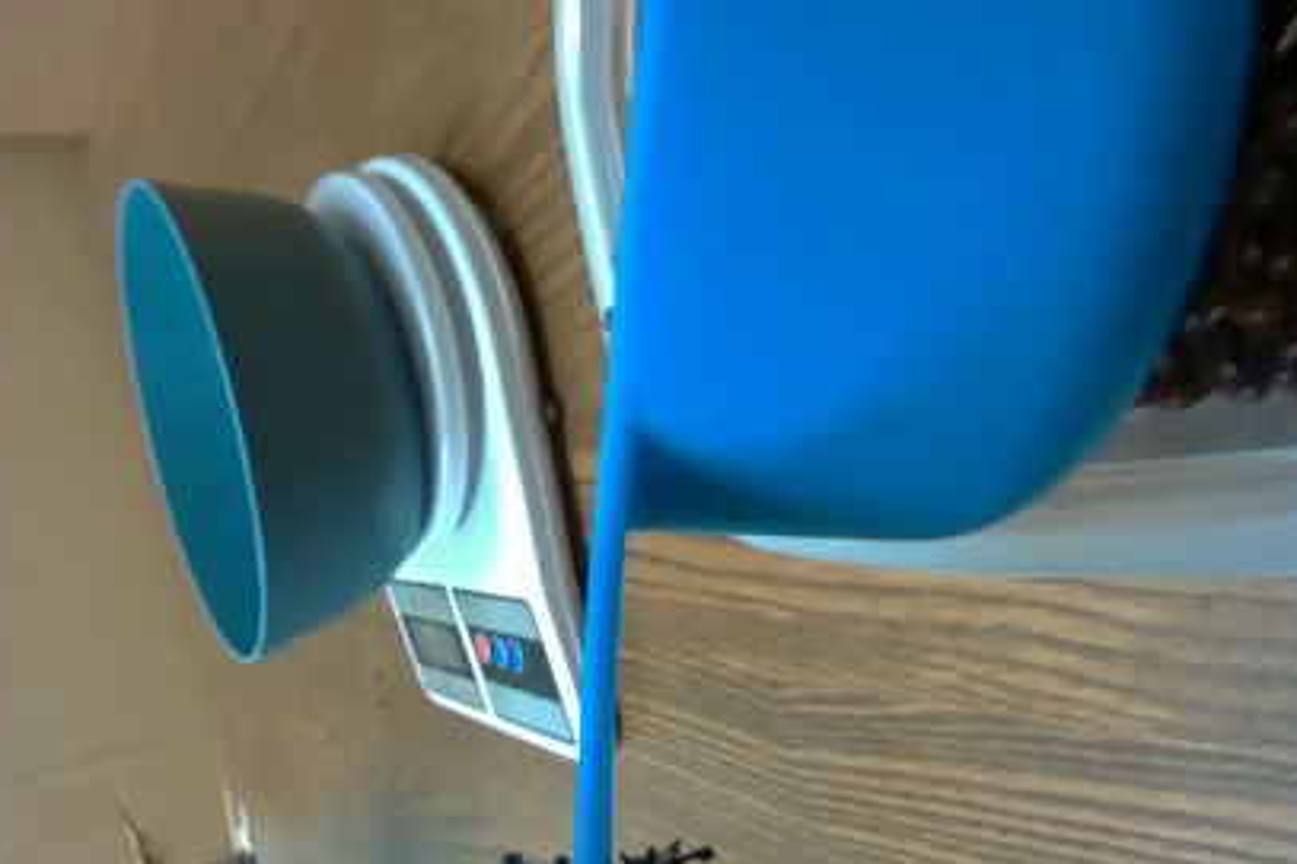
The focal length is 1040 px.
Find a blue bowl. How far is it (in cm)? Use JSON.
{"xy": [266, 342], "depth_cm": 29.5}
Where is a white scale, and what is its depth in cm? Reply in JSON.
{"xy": [485, 594], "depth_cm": 38.0}
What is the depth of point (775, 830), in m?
0.30
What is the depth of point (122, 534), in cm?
107.8
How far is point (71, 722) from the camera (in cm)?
105.6
